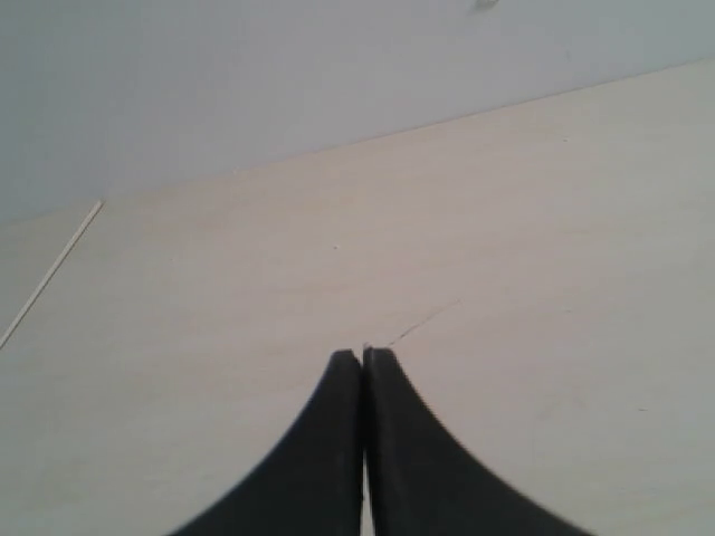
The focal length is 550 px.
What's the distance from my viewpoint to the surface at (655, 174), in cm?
About 48.3 cm
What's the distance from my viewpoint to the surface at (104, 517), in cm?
About 33.1 cm
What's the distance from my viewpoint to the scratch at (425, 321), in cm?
About 40.1 cm
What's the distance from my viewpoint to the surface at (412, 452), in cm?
About 7.7 cm
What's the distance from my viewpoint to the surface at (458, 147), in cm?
About 61.3 cm
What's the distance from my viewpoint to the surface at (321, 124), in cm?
About 66.7 cm
